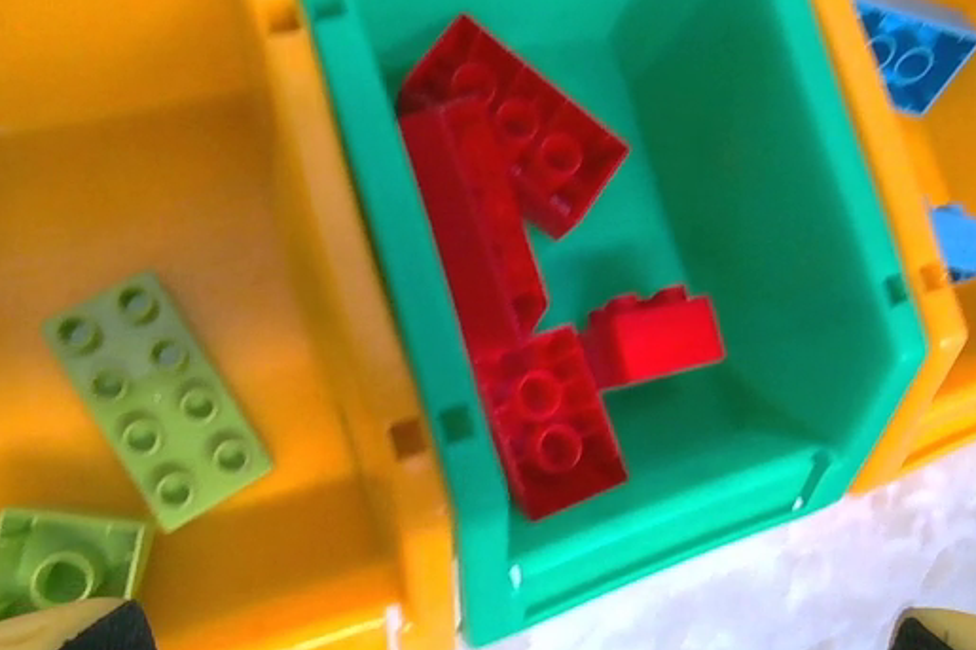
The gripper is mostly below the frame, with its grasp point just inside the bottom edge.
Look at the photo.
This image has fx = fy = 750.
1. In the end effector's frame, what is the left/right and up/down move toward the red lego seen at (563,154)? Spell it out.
One centimetre to the right, then three centimetres up.
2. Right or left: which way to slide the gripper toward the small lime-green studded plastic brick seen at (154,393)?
Left.
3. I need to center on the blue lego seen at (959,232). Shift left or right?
Right.
